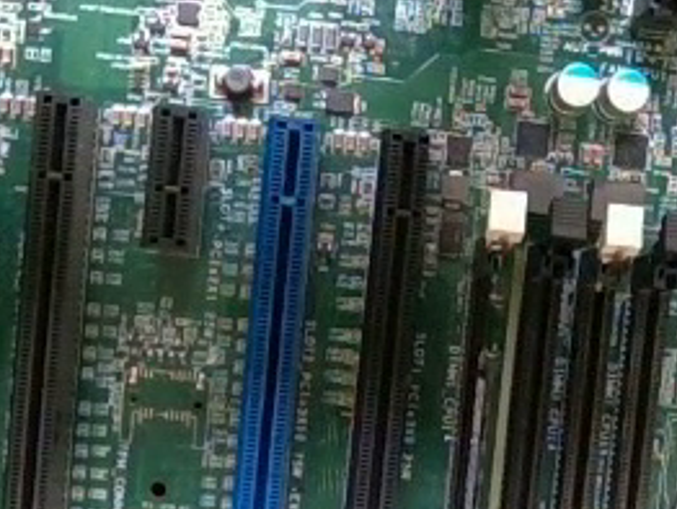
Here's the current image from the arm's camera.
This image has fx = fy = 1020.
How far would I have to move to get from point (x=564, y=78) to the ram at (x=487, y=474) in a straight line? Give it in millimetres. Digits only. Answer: 74
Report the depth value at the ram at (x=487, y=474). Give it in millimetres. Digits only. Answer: 188
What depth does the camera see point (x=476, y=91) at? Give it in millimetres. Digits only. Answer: 195
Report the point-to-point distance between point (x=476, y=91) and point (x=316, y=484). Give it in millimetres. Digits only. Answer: 80
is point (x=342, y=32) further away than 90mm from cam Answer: yep
